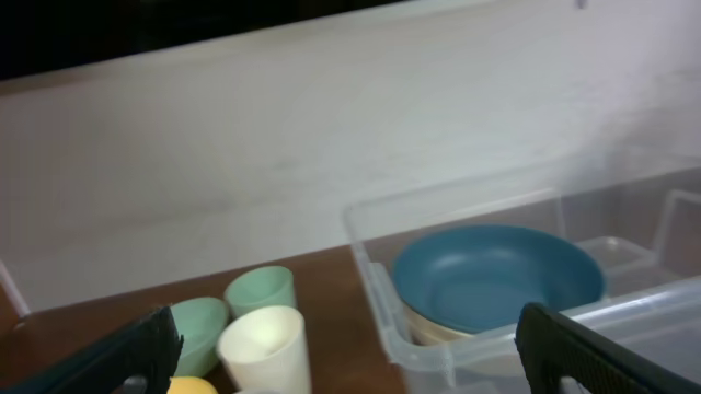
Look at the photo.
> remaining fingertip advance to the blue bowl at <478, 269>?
28.7 cm.
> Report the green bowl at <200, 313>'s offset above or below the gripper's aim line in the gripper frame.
It's 27.8 cm down in the gripper's frame.
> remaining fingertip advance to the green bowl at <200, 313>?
28.9 cm.
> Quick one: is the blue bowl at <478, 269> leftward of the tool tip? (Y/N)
N
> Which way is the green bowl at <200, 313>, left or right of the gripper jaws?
Should be left.
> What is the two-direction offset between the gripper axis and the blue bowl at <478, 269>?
You'd move 15.7 cm right and 20.2 cm down.
